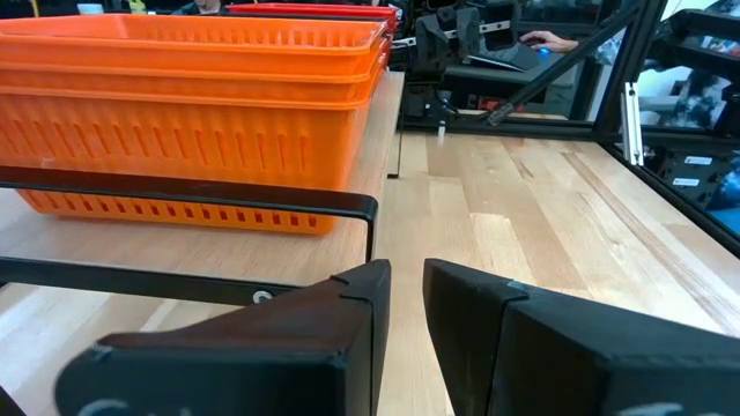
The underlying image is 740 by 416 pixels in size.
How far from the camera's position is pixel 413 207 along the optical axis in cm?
46.1

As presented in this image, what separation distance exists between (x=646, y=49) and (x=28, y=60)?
0.847m

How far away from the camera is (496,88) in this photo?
4.070ft

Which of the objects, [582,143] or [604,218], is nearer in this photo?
[604,218]

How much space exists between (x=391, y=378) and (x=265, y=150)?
174 mm

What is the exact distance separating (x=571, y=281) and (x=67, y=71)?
423 millimetres

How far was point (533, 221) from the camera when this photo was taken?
453mm

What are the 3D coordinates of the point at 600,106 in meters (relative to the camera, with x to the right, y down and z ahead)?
(0.451, -0.206, 0.736)

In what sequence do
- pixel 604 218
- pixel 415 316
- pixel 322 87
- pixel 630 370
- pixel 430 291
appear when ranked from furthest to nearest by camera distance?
pixel 604 218 → pixel 415 316 → pixel 322 87 → pixel 430 291 → pixel 630 370

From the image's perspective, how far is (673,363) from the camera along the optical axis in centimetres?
3.8

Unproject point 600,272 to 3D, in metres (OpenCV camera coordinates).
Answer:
(0.230, 0.062, 0.376)

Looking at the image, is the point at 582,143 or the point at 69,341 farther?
the point at 582,143

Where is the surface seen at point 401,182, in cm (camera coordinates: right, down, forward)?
(4.0, -4.0, 52.0)

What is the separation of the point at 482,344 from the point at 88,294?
0.345 m

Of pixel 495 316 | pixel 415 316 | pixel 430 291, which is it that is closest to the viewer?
pixel 495 316

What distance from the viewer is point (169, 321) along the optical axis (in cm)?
28.1

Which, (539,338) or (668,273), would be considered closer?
(539,338)

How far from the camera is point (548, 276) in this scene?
363 mm

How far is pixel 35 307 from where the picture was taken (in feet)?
0.932

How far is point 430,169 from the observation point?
56.1 cm

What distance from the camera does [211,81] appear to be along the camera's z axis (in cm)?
21.1

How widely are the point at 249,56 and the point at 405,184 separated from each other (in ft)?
1.091

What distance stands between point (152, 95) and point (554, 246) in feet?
1.296
